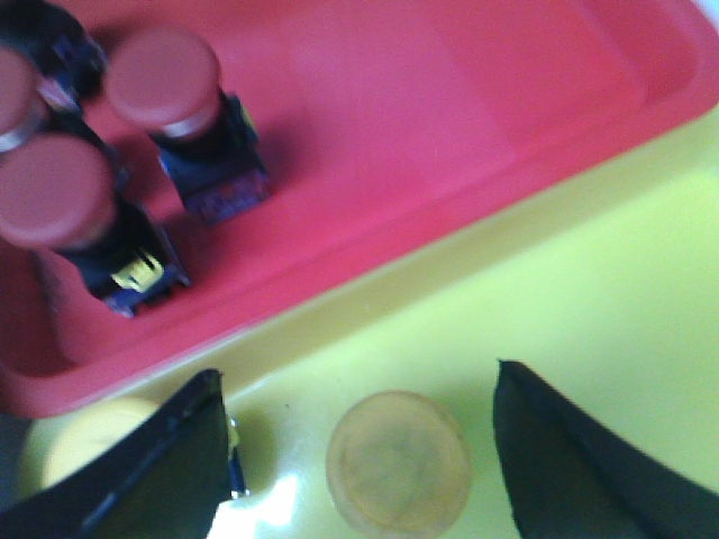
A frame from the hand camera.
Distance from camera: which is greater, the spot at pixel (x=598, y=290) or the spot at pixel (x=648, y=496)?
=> The spot at pixel (x=598, y=290)
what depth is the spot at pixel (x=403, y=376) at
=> 8.9 inches
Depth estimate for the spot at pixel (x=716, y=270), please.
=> 9.2 inches
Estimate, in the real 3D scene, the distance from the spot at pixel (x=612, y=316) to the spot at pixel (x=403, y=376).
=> 3.5 inches
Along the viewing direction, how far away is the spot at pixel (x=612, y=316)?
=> 9.0 inches
